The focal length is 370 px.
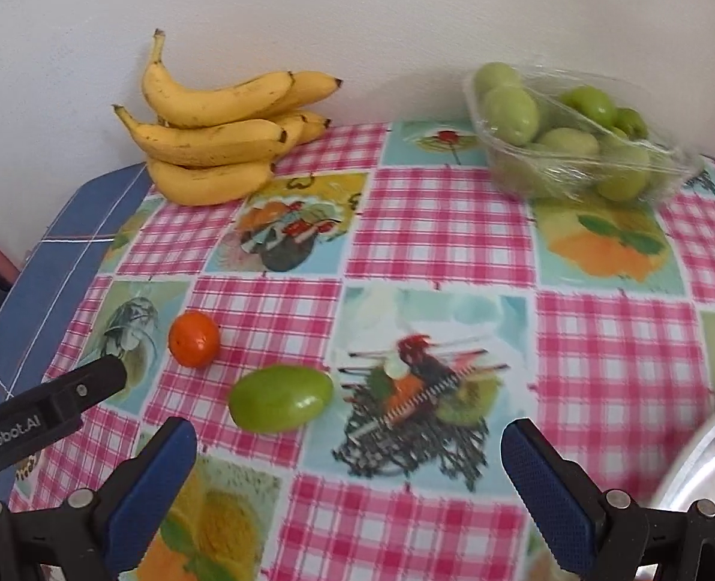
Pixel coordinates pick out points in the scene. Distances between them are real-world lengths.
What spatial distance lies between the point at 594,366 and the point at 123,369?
0.834ft

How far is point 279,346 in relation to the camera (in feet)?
0.754

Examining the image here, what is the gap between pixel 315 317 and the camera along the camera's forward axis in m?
0.236

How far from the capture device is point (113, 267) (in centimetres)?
32.8

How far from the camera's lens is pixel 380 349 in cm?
21.3

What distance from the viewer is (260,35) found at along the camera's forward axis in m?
0.302

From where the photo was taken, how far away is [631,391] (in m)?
0.160

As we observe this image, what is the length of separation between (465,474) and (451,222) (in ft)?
0.557

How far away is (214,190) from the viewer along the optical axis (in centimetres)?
32.2

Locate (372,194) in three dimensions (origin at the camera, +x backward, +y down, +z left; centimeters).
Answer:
(-29.4, -7.8, -1.3)

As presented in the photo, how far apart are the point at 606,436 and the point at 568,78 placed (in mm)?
276

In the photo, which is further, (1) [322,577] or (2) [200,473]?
(2) [200,473]

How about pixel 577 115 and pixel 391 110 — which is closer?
pixel 577 115

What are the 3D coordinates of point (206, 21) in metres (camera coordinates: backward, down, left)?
(-0.289, -0.289, 0.155)

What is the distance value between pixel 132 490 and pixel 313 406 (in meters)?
0.121

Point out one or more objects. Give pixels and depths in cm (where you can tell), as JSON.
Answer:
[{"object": "small orange tangerine", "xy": [194, 337], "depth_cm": 21.6}, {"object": "steel bowl", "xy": [711, 465]}, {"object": "green oval fruit", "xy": [281, 397], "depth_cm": 17.8}]

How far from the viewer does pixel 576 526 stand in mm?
58

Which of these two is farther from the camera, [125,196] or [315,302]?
[125,196]
